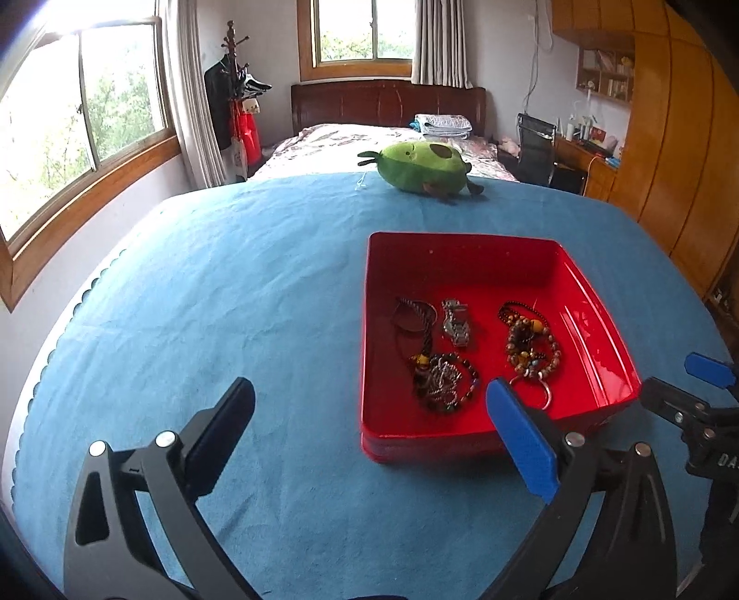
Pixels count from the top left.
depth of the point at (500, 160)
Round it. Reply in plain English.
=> The depth of the point at (500, 160) is 205 centimeters.
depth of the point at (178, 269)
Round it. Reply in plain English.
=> The depth of the point at (178, 269) is 39 centimeters.
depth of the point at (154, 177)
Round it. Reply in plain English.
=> The depth of the point at (154, 177) is 120 centimeters.
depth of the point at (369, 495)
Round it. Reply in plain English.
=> The depth of the point at (369, 495) is 19 centimeters.
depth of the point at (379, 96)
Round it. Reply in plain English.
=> The depth of the point at (379, 96) is 207 centimeters.
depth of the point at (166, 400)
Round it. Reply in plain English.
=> The depth of the point at (166, 400) is 23 centimeters.
